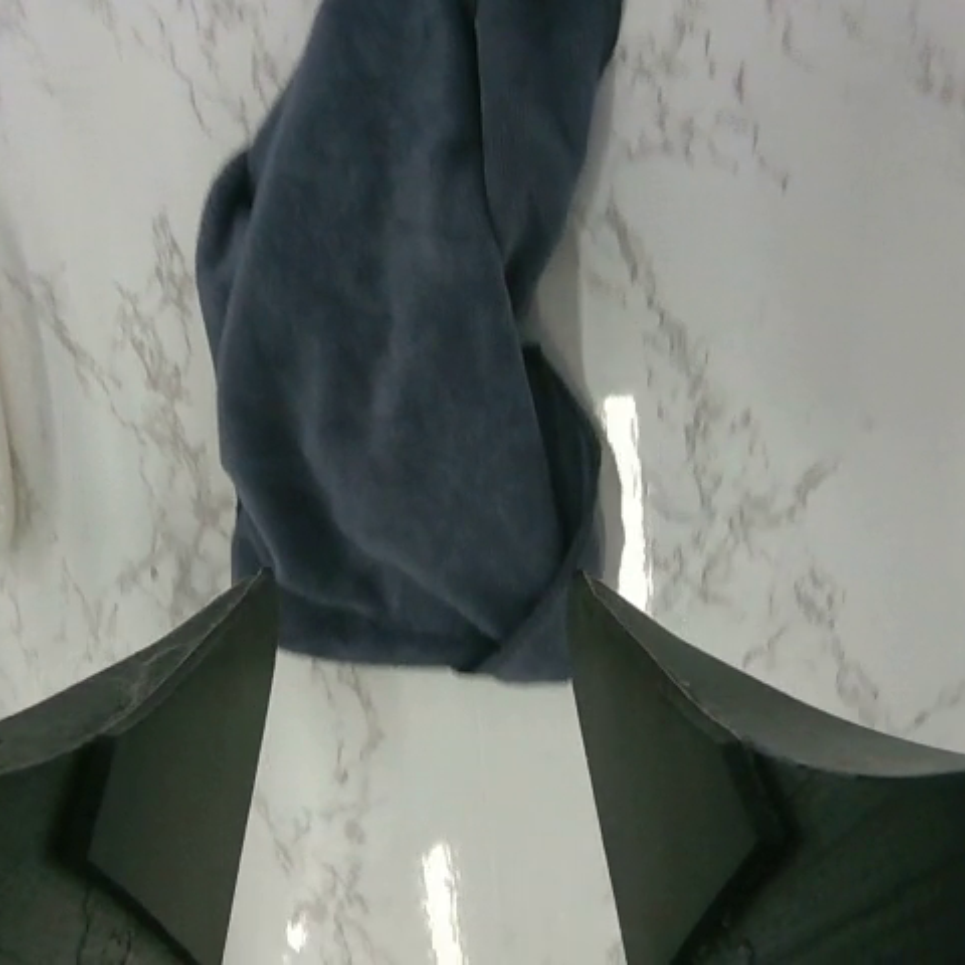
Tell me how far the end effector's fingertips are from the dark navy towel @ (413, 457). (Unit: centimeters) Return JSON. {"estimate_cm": 12.9}
